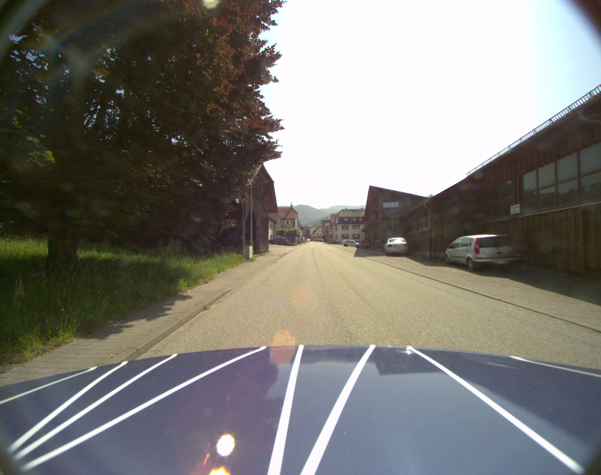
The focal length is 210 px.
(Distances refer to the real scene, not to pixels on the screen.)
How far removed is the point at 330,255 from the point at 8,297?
18769 mm

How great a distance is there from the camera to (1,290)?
382cm

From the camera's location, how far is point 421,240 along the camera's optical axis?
1660cm

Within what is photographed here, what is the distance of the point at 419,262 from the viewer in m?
13.9

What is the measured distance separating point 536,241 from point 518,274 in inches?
63.9

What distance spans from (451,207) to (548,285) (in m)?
7.78

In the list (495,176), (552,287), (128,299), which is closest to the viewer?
(128,299)

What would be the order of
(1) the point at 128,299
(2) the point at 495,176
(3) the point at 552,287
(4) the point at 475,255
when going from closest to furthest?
(1) the point at 128,299 → (3) the point at 552,287 → (4) the point at 475,255 → (2) the point at 495,176

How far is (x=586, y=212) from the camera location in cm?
672

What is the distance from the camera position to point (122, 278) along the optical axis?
18.4ft

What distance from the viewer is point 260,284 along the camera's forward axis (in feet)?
26.4

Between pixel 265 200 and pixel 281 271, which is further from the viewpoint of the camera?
pixel 265 200

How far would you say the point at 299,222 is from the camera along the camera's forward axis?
70.9m

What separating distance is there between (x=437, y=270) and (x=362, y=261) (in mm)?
5707

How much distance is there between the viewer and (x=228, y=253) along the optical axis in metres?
14.1

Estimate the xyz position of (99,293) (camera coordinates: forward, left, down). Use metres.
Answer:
(4.43, 4.25, 1.12)

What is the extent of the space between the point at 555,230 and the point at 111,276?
14409mm

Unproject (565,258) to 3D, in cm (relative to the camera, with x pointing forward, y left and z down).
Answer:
(737, -921, 64)

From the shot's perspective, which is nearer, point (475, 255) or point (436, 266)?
point (475, 255)

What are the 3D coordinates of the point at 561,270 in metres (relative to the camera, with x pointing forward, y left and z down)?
(7.54, -9.31, 1.08)

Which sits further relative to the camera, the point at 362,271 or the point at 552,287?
the point at 362,271

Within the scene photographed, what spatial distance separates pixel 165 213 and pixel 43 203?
212 cm

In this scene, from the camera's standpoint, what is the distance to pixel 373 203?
3010cm
